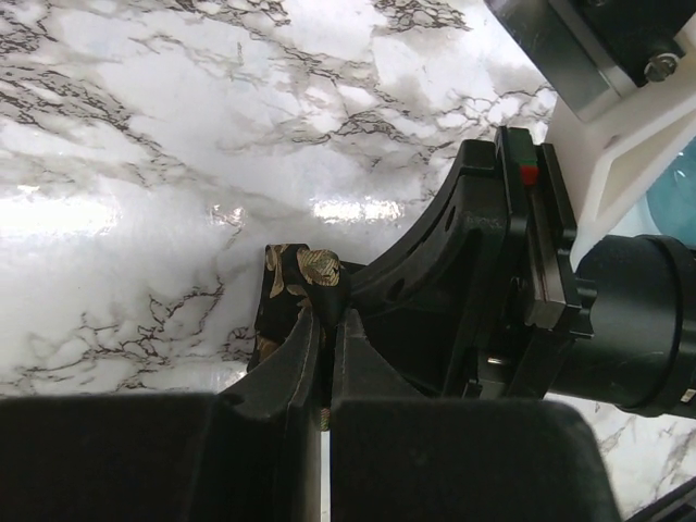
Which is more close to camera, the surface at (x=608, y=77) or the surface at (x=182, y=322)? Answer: the surface at (x=608, y=77)
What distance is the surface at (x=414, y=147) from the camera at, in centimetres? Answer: 24.3 cm
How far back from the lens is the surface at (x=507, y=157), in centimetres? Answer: 12.6 cm
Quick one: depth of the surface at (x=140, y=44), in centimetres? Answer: 17.2 cm
